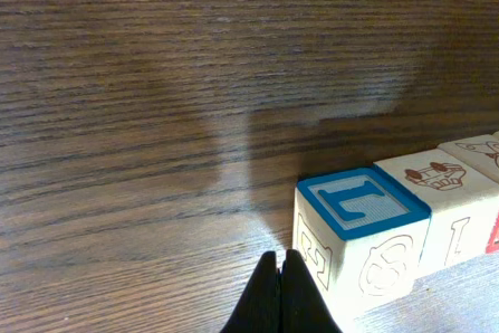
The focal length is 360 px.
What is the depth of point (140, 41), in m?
0.083
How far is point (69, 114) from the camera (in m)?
0.084
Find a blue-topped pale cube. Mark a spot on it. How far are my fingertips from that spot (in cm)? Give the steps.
Where the fingertips would meet: pixel (281, 269), depth ≈ 9.5 cm
Blue-topped pale cube: pixel (362, 219), depth ≈ 10.1 cm
Ahead = object depth - fingertip depth = 10.1 - 9.5 = 0.6 cm
Right of the fingertips ≈ 2.2 cm
Down from the fingertips ≈ -1.2 cm
Distance = √(ahead² + right² + down²) = √(0.6² + 2.2² + (-1.2)²) = 2.6 cm
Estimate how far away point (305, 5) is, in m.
0.095
